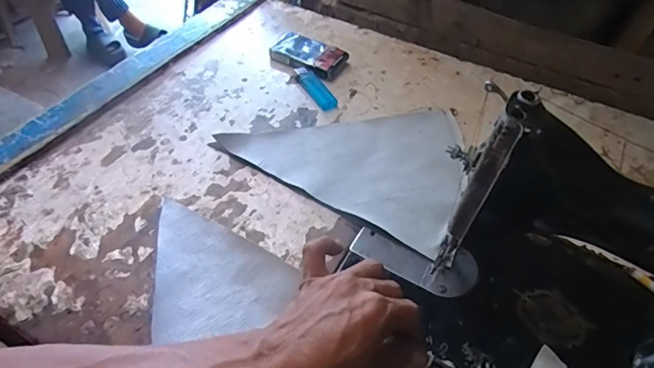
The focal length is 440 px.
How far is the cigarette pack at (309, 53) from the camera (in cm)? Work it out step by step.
Edge pixels: (276, 42), (343, 68)
Real size: about 10.1 cm
Apparent size = sqrt((343 - 276)^2 + (68 - 42)^2) = 72 px
Depth = focal length * real size / apparent size = 440 * 10.1 / 72 = 61.7 cm
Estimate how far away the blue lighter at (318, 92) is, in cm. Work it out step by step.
Edge pixels: (298, 68), (333, 109)
Real size: about 7.2 cm
Apparent size = sqrt((333 - 298)^2 + (109 - 68)^2) = 54 px
Depth = focal length * real size / apparent size = 440 * 7.2 / 54 = 58.7 cm
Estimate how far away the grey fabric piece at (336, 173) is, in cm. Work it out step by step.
Edge pixels: (213, 134), (438, 248)
Real size: about 29.4 cm
Apparent size = sqrt((438 - 213)^2 + (248 - 134)^2) = 252 px
Depth = focal length * real size / apparent size = 440 * 29.4 / 252 = 51.3 cm
